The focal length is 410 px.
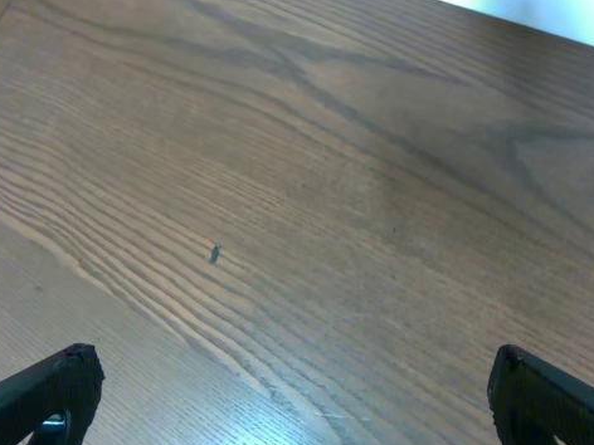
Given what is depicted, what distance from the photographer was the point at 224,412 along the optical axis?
0.308m

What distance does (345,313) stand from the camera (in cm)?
31.0

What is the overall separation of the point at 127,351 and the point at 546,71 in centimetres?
40.7

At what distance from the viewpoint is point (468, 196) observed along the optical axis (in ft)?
1.032

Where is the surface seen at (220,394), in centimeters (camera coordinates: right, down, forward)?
(-5.9, 13.2, 31.2)

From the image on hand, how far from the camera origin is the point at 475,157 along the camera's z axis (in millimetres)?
320

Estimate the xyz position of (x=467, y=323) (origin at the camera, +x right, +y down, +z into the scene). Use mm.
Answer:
(122, 73, 294)

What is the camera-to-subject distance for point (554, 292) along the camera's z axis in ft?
0.949

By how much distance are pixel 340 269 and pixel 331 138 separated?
110 millimetres

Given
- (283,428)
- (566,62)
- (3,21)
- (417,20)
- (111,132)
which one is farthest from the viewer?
(3,21)

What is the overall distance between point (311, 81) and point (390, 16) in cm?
9.1

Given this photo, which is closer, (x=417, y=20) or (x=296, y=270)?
(x=296, y=270)

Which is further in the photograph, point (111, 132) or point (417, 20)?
point (111, 132)

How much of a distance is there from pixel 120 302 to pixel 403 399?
0.239 m

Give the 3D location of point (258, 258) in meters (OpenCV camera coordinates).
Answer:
(-0.031, 0.029, 0.332)

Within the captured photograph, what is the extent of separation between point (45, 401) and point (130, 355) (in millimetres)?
283

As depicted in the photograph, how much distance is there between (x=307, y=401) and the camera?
0.985 ft

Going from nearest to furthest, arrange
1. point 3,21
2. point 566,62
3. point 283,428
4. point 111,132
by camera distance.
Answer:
point 283,428
point 566,62
point 111,132
point 3,21

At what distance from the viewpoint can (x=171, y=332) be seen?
330 millimetres

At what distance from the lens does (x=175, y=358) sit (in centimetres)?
32.4

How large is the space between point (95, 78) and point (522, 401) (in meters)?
0.444

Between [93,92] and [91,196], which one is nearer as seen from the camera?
[91,196]

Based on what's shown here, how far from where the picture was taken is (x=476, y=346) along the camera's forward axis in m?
0.290
